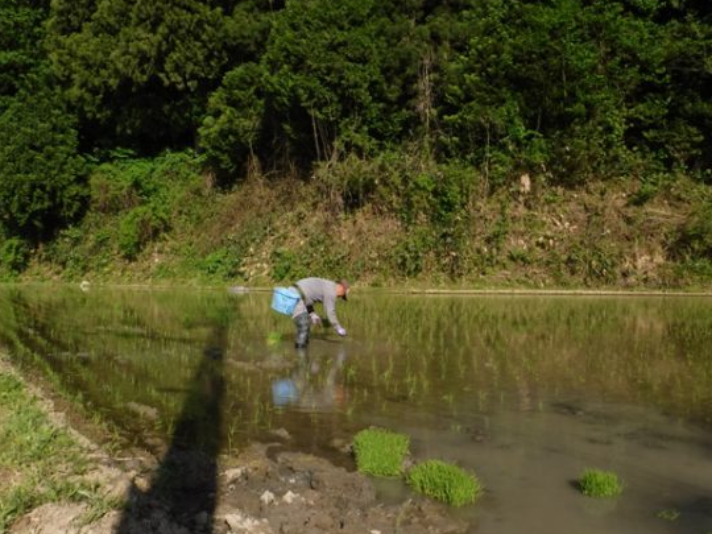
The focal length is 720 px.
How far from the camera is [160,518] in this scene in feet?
16.2

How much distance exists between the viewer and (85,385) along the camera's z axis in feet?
31.7

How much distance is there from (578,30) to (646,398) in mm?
17133

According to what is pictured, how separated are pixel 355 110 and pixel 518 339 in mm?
12962

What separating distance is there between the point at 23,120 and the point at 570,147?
21050mm

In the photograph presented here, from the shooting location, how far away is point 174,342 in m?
13.2

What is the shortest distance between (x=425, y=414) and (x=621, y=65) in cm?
1887

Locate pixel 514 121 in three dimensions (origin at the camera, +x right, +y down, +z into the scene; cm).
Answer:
(505, -461, 2300)

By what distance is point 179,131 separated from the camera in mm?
30615

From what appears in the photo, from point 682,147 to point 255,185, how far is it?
48.9 ft

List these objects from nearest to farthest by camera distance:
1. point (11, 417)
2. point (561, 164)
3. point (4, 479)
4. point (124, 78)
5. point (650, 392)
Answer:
1. point (4, 479)
2. point (11, 417)
3. point (650, 392)
4. point (561, 164)
5. point (124, 78)

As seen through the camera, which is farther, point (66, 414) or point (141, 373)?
point (141, 373)

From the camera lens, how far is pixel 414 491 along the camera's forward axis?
587 centimetres

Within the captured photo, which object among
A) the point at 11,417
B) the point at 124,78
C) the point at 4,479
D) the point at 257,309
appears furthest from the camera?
the point at 124,78

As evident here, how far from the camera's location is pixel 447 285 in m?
22.2

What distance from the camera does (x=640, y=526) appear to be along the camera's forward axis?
204 inches

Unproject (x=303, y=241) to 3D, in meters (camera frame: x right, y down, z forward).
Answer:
(-1.77, -0.85, 24.60)

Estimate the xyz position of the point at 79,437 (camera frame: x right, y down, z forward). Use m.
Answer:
(-2.56, 1.57, 6.70)

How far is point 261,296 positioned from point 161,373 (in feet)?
37.1

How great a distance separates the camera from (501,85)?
23137 mm

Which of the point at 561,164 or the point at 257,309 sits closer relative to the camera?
the point at 257,309

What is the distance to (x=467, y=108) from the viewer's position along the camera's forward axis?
913 inches

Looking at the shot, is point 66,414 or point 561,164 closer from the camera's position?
point 66,414
